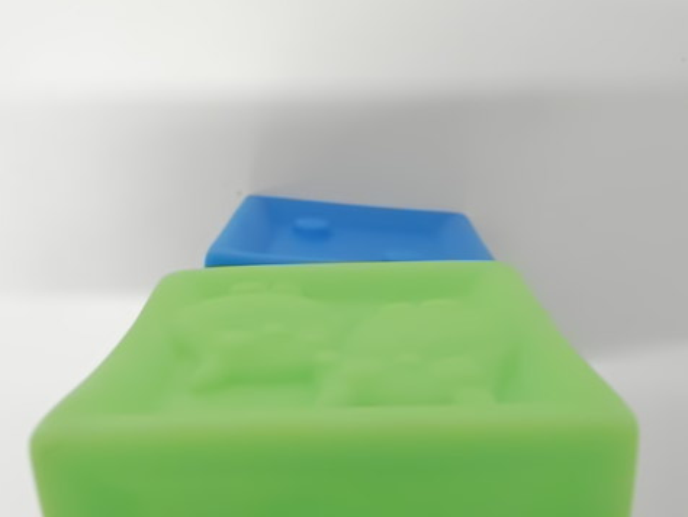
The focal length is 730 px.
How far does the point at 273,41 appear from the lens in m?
0.167

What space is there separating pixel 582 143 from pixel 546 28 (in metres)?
0.027

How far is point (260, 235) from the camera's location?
5.85 inches

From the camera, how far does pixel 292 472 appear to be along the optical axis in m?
0.073

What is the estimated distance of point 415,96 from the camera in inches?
6.64

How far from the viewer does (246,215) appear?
155 mm

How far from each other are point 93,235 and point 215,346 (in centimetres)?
10.2

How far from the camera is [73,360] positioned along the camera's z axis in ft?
0.615

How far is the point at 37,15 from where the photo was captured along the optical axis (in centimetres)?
16.7

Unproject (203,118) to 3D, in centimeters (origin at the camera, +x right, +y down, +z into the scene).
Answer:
(-3.2, -3.2, 17.1)

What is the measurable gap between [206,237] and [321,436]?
11.3 centimetres

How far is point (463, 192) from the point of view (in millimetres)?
174

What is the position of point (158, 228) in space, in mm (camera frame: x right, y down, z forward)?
(-44, -7, 178)

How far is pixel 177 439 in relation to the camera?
7.2 cm

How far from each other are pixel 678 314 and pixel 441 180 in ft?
0.222

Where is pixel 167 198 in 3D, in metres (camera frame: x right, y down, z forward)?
(-0.042, -0.014, 0.176)

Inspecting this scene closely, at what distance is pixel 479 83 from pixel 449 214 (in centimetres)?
3.0

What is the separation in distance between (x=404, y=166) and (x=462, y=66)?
2.6 centimetres
